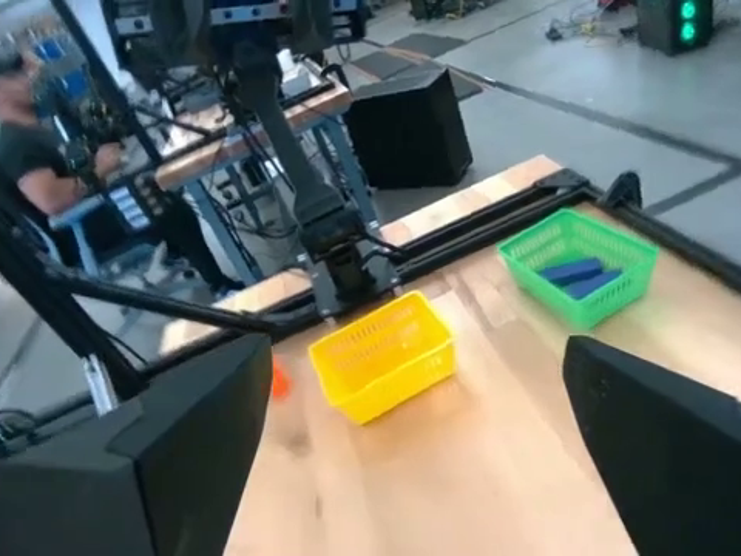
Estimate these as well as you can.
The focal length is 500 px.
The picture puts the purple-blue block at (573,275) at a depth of 59.2 cm.
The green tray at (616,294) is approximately 12.7 cm in width.
